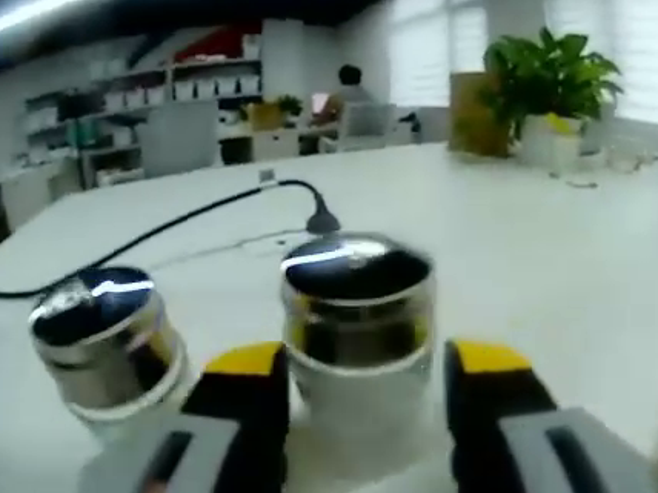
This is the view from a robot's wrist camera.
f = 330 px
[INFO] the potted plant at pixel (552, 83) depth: 54 cm
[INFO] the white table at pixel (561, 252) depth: 25 cm
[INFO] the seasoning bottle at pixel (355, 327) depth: 8 cm
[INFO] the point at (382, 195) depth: 49 cm
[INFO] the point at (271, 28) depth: 414 cm
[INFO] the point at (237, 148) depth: 289 cm
